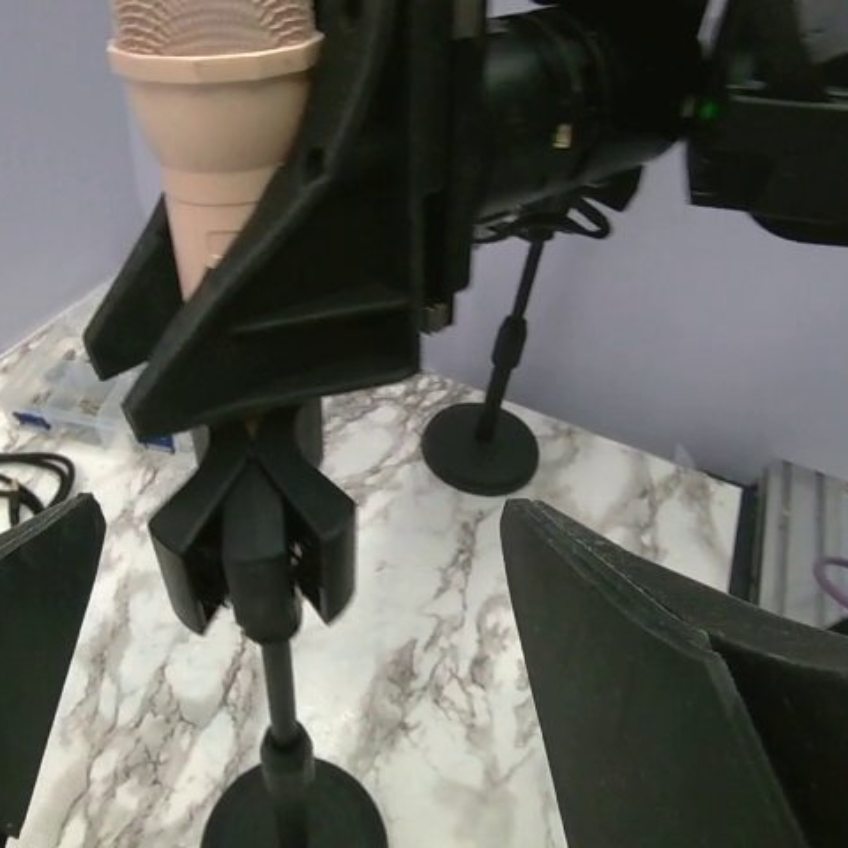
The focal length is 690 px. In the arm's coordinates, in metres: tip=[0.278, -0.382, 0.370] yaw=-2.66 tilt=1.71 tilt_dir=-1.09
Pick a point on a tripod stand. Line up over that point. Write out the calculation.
Tripod stand: at (253, 537)
Where the gripper would land: below the picture
Gap right in the picture ~ -0.013 m
Gap up in the picture ~ 0.015 m
Picture right, in the arm's axes = (cos(yaw), sin(yaw)) = (cos(-2.66), sin(-2.66)) = (-0.886, -0.463)
Picture up, in the arm's axes = (-sin(yaw), cos(yaw)) = (0.463, -0.886)
Move = gap right * picture right + gap up * picture up = -0.013 * (-0.886, -0.463) + 0.015 * (0.463, -0.886) = (0.018, -0.007) m
Target = tip + move = (0.278, -0.382) + (0.018, -0.007) = (0.296, -0.389) m
Length of the move = sqrt(0.018**2 + (-0.007)**2) = 0.019 m
Lined up to begin with (within 0.02 m)? 0.019 < 0.02, so yes
